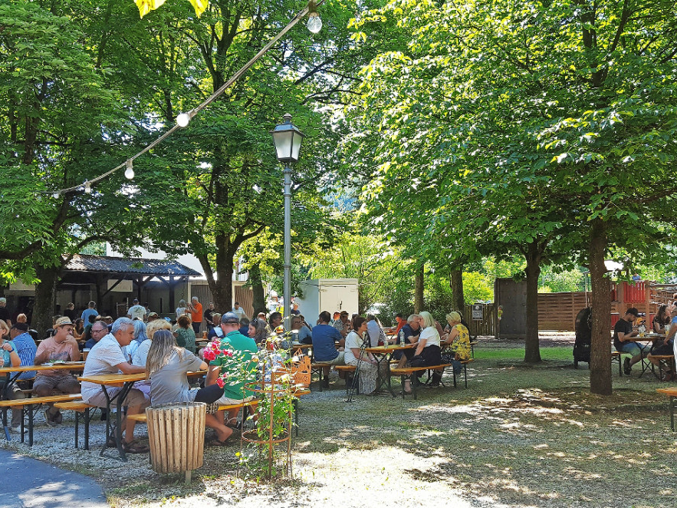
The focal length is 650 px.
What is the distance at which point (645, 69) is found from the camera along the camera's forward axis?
27.3 feet

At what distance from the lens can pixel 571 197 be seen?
966 centimetres

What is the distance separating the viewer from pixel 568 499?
17.1 ft

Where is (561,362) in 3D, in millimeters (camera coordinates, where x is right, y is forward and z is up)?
(5567, 16278, -2707)

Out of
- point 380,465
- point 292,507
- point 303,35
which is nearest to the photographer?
point 292,507

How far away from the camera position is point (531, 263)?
1560 cm

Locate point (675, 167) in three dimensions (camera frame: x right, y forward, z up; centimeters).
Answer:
(464, 897, 119)

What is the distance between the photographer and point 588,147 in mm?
7651

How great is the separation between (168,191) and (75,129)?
7.49 feet

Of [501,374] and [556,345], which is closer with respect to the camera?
[501,374]

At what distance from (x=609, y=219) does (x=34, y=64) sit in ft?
33.9

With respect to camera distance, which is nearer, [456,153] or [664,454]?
[664,454]

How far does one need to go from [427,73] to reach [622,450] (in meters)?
6.04

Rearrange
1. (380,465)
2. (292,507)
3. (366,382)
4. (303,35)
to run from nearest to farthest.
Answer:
(292,507) → (380,465) → (366,382) → (303,35)

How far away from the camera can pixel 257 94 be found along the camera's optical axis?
17.5m

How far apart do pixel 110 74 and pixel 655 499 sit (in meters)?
12.7

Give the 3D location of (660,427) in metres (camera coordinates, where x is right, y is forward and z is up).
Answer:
(3.98, 8.05, -2.14)

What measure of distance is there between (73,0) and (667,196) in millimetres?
12469

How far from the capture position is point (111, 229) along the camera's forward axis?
1666 cm

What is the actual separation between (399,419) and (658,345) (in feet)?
24.6

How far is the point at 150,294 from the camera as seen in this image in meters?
34.9

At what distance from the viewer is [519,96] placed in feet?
30.8

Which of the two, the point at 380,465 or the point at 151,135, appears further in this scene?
the point at 151,135
